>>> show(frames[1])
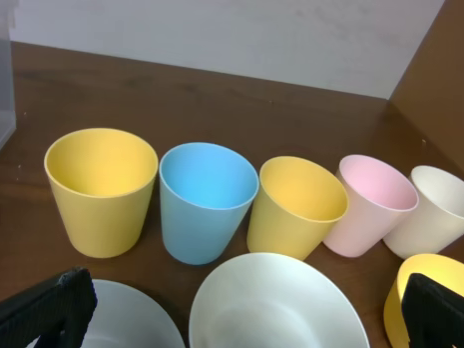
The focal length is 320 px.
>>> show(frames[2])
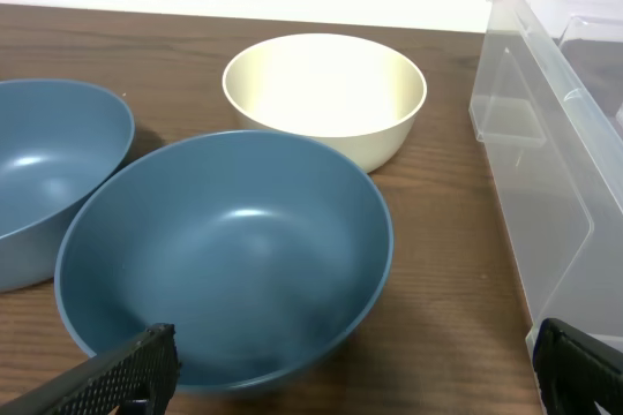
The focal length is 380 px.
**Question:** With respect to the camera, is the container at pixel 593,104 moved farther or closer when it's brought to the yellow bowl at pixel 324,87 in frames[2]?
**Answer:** Farther

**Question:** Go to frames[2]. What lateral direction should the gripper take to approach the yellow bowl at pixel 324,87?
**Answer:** Left

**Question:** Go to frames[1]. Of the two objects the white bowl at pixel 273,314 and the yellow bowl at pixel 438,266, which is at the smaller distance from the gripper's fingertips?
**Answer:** The white bowl

